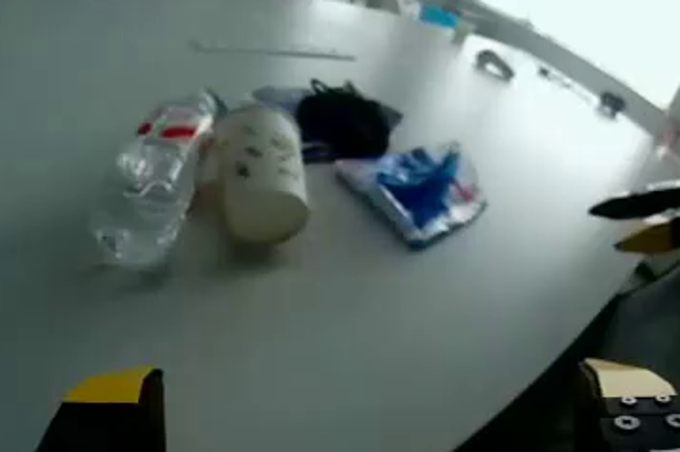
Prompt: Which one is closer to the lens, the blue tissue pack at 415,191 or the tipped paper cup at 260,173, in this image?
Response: the tipped paper cup

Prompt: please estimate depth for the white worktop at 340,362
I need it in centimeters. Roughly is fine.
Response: 22 cm

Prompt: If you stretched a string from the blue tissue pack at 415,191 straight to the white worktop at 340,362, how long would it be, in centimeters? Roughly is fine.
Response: 18 cm

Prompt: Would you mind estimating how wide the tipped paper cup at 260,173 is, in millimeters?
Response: 56 mm

